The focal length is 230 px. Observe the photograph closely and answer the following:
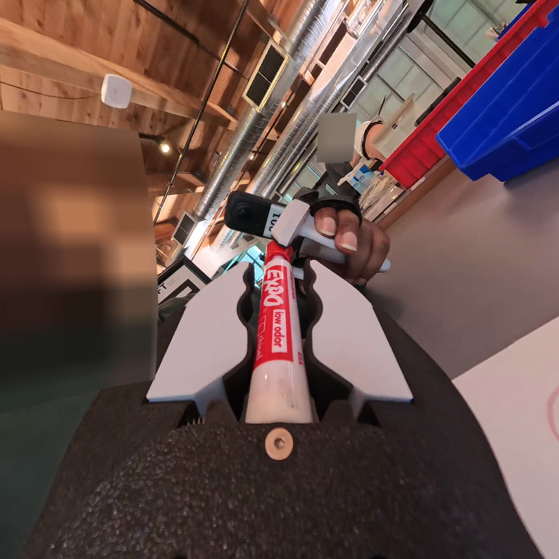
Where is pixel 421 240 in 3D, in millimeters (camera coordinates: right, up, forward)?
(224, 62, 369)

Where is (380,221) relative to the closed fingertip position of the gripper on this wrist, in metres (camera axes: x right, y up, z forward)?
(0.274, 0.148, 0.493)

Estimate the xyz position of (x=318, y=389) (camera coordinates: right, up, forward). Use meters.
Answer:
(0.012, -0.034, 0.073)

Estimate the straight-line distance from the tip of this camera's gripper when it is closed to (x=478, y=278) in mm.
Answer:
177

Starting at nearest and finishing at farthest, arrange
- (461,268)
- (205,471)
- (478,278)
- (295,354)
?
1. (205,471)
2. (295,354)
3. (478,278)
4. (461,268)

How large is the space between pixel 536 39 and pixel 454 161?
0.766 feet

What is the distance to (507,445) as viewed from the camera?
102mm

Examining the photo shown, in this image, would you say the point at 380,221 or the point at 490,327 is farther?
the point at 380,221

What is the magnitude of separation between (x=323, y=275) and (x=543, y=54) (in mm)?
513

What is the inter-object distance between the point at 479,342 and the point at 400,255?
0.266 metres

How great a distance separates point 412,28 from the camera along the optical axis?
315.9 centimetres

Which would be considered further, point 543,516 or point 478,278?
point 478,278

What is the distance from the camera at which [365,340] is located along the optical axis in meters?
0.079

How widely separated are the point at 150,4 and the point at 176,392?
3530 mm

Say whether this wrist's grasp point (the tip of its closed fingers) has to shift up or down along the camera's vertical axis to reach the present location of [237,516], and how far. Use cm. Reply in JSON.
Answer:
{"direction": "down", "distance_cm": 4.9}

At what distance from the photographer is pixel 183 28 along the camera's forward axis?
2456 millimetres

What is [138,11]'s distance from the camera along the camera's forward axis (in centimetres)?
213.4

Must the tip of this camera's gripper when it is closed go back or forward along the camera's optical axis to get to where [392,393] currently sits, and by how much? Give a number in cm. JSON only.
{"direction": "back", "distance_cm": 8.1}

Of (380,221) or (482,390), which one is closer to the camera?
(482,390)

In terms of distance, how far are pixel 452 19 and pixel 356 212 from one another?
7438mm

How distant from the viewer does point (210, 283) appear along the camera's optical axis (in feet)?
0.352

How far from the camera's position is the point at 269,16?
2.800m

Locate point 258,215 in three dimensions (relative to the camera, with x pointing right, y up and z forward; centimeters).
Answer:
(-2.5, 7.5, 27.5)

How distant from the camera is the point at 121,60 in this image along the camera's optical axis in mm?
2322

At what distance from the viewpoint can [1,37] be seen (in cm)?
145.7

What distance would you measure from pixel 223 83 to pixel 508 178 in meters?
4.393

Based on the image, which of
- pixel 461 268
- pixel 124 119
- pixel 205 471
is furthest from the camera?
pixel 124 119
